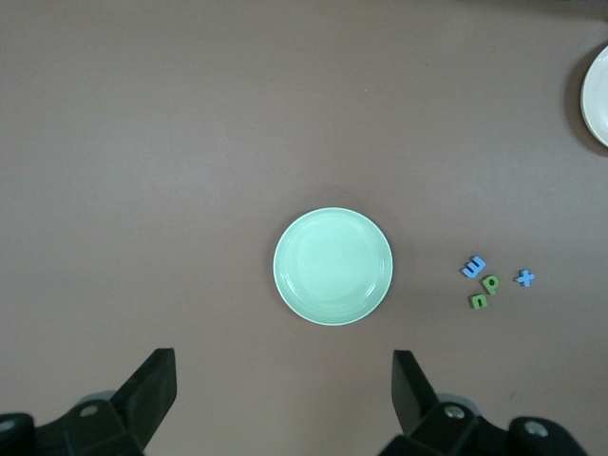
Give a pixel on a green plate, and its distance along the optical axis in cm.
(332, 266), 63.9 cm
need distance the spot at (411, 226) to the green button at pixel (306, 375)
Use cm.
There isn't a green button in this view.
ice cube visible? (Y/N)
N.
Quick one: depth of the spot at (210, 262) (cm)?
Roughly 64.4 cm from the viewpoint.
